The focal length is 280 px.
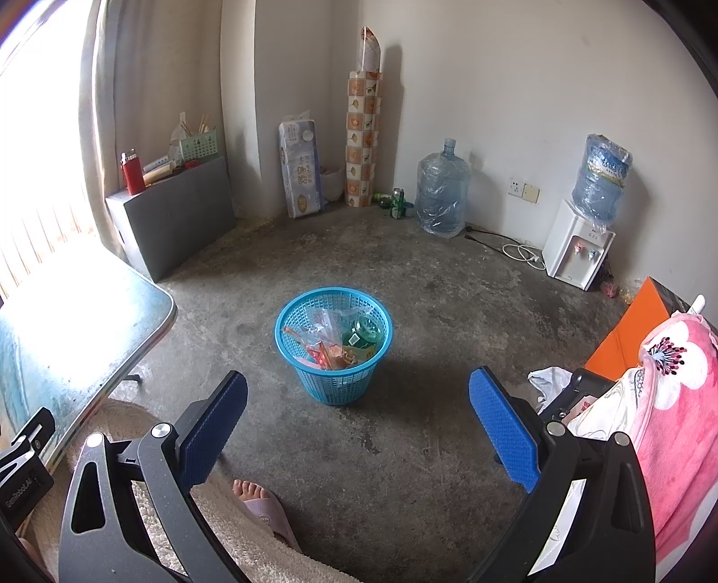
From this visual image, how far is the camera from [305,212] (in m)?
1.428

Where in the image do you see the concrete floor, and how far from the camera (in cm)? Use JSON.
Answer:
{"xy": [449, 314], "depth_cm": 92.1}

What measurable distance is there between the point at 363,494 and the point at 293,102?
1643mm

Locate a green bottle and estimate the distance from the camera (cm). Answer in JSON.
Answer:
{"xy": [366, 334], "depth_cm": 59.4}

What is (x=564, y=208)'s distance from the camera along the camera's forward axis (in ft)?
3.430

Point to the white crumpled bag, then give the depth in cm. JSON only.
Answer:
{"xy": [550, 381], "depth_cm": 60.1}

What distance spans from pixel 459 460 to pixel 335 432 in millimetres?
312

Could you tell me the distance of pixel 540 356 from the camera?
2.532 ft

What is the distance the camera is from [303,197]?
1.379m

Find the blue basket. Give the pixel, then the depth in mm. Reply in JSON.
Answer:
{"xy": [333, 386], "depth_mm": 554}

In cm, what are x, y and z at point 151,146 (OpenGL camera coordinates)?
(-100.7, 71.6, -92.6)

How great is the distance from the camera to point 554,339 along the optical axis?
2.720ft

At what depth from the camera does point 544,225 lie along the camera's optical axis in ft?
4.121

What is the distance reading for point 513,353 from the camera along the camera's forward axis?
30.92 inches

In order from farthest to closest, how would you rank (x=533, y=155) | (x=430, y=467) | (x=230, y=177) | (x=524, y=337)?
(x=230, y=177)
(x=533, y=155)
(x=524, y=337)
(x=430, y=467)

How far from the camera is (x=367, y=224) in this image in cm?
141.5

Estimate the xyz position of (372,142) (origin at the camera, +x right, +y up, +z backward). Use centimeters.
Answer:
(7.7, 80.8, -134.8)

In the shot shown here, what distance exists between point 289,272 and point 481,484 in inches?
38.51

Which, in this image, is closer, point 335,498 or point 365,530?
point 365,530

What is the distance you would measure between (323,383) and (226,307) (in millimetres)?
565

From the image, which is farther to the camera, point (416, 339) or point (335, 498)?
point (416, 339)
